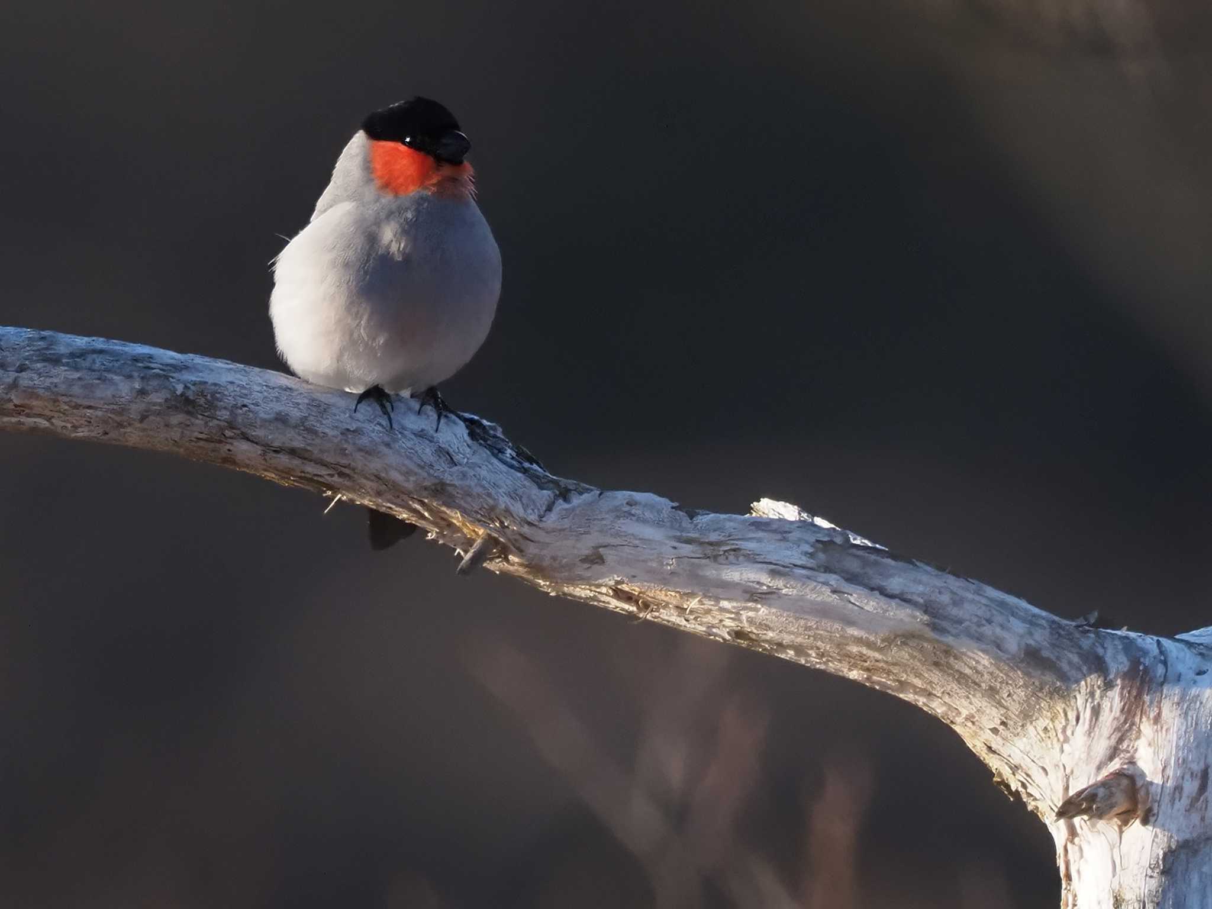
Measured side to side, is the knot on branch at (1105, 799) larger than 3 centimetres?
a. Yes b. No
b
Tell me the actual length of the knot on branch at (1105, 799).
a. 1.4 centimetres b. 2.7 centimetres c. 9.6 centimetres d. 5.1 centimetres
b
How far into the scene is the knot on branch at (1105, 799), counting from the camera?
a. 84.8 centimetres b. 57.7 centimetres
b
